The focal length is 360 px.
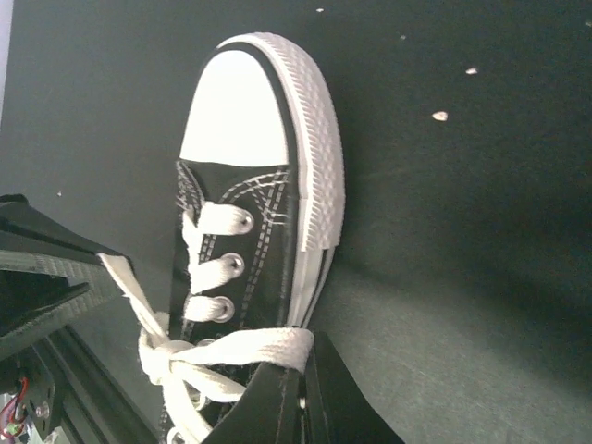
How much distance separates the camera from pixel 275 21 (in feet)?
0.594

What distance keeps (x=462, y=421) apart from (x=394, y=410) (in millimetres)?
25

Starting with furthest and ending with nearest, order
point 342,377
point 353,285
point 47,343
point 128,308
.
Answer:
1. point 47,343
2. point 128,308
3. point 353,285
4. point 342,377

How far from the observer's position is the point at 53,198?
0.372m

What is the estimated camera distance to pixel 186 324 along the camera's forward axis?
0.138 meters

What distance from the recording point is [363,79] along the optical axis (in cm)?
15.0

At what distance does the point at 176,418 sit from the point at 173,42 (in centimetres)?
22.3

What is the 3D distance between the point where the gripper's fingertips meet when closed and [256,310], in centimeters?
4.8

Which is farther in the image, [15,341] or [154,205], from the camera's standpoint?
[154,205]

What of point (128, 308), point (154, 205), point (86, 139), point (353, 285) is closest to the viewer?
point (353, 285)

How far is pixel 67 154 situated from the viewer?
0.348 m

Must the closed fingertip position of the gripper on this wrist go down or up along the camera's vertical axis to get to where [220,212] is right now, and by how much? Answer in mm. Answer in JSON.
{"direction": "up", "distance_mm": 37}

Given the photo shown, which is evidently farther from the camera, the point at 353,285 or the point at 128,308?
the point at 128,308

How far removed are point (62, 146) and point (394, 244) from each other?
0.355 meters

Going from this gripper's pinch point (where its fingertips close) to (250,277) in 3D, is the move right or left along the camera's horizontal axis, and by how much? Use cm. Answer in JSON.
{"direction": "left", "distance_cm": 1.9}

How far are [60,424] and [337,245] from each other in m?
0.352

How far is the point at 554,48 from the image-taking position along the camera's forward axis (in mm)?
110

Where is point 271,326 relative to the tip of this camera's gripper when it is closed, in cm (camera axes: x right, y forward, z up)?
(-1.1, 4.5, -0.7)

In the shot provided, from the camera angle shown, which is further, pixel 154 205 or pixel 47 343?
pixel 47 343

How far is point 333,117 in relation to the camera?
14.3 centimetres

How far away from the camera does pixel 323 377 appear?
0.212 feet

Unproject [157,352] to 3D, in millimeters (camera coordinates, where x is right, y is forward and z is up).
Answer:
(-48, 129, -47)

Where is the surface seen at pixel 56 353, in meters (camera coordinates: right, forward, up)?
(-0.231, 0.351, -0.128)

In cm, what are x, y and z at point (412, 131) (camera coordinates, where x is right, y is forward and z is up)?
(4.5, 13.7, 3.5)

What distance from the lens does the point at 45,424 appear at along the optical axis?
33.8 cm

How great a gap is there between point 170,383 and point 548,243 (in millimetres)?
132
